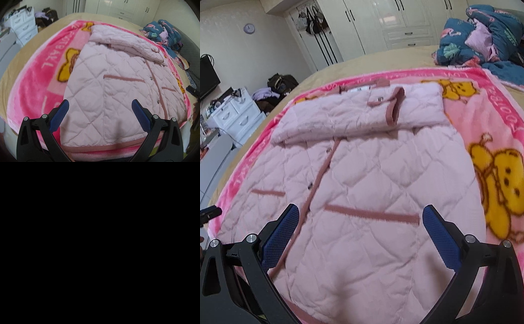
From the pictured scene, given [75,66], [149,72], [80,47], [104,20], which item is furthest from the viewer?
[104,20]

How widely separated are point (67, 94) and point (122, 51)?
28.1 centimetres

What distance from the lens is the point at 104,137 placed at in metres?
0.13

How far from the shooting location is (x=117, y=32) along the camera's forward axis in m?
0.34

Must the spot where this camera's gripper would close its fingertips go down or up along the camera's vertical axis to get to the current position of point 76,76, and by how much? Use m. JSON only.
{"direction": "up", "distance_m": 0.040}

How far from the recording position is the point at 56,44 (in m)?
0.29

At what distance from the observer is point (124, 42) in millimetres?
290

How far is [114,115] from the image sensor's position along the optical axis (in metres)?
0.15

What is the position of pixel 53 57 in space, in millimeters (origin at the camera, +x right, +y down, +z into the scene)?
(-176, -81, 246)

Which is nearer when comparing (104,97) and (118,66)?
(104,97)

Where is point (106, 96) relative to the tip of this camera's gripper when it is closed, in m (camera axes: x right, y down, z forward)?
(0.014, 0.005, 0.044)

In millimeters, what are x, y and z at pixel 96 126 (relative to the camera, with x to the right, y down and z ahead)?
(-7, 97, 138)

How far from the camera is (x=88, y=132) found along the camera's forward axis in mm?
125

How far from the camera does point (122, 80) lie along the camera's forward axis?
210 millimetres

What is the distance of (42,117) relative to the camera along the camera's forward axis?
58 mm

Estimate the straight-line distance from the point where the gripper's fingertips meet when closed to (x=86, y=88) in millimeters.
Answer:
58

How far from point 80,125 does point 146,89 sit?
207 mm

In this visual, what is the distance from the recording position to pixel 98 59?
242 millimetres

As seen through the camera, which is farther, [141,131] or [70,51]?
[70,51]

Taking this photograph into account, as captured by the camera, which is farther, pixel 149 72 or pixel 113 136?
pixel 149 72

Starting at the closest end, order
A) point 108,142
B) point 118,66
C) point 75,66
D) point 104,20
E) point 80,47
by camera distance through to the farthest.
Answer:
point 108,142 < point 75,66 < point 118,66 < point 80,47 < point 104,20

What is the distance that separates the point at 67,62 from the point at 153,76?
0.34 m

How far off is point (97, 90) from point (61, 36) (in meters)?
0.37

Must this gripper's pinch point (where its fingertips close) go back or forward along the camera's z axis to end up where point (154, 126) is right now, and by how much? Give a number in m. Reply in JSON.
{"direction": "back", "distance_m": 0.083}

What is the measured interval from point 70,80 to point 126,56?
0.24 meters

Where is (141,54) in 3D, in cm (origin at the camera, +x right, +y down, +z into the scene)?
(20.2, -12.5, 32.6)

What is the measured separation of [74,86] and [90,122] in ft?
0.29
